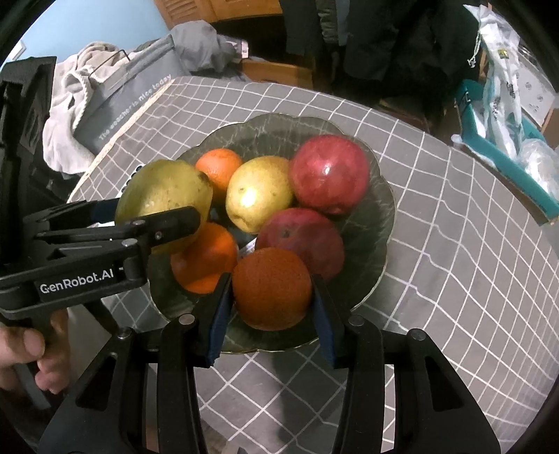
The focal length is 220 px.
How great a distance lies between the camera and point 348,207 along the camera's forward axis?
0.163m

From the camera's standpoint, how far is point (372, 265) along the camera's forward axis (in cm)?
14.7

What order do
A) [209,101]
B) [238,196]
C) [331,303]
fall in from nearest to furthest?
[331,303] → [238,196] → [209,101]

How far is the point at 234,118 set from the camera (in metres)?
0.306

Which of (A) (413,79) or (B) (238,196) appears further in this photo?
(A) (413,79)

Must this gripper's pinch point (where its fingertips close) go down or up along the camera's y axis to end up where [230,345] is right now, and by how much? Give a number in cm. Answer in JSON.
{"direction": "down", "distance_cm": 4.4}

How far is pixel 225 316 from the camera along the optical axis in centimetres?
9.0

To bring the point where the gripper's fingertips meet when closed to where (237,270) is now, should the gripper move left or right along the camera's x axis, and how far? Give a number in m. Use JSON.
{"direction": "left", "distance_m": 0.018}

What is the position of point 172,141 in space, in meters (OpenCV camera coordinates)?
(-0.170, -0.145, 0.324)

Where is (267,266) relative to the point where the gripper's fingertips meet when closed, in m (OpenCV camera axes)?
(-0.002, -0.017, -0.029)

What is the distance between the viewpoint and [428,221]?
6.51 inches

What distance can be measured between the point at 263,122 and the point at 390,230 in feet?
0.570

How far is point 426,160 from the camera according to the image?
7.69 inches

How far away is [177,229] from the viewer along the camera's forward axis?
11.9 centimetres

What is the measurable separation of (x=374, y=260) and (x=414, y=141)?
0.562 feet

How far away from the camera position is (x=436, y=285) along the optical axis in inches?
5.60

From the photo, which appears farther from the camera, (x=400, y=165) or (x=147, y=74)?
(x=147, y=74)

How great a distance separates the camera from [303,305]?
3.84 inches

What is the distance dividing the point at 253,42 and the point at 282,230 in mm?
930

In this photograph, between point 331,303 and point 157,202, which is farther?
point 157,202

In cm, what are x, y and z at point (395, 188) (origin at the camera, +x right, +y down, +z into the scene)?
(13.4, -4.1, 20.1)

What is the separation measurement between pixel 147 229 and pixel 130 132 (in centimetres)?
39.8

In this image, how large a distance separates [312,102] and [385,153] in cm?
12.6

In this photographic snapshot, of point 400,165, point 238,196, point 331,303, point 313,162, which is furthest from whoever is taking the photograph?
point 400,165

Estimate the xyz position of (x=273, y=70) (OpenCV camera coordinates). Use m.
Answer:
(0.009, -0.579, 0.652)

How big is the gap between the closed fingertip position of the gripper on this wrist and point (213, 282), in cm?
6.5

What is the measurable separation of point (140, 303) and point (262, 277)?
185 millimetres
